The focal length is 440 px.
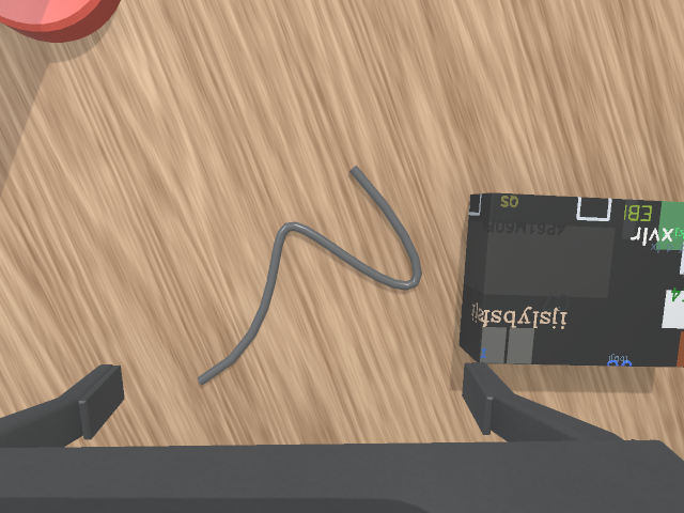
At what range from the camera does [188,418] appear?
0.996ft

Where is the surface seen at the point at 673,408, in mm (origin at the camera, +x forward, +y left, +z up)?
(329, -248, -114)

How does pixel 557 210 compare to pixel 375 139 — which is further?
pixel 375 139

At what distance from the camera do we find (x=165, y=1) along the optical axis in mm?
273

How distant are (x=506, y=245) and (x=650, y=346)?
0.386 feet

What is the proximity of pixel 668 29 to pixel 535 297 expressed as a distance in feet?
0.677

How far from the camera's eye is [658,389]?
0.326 m

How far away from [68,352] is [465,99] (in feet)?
1.026

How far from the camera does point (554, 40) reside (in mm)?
292

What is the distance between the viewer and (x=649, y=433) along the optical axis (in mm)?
330

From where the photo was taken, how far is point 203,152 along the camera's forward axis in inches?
11.20

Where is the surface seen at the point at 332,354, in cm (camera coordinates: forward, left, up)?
(30.6, 0.6, -6.8)

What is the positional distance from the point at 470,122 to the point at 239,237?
17.2 centimetres

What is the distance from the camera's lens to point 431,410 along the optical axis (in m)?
0.316

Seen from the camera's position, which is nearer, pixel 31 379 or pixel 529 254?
pixel 529 254

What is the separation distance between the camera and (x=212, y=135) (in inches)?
11.17

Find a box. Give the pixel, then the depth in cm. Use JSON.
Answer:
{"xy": [573, 281], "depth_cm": 27.2}
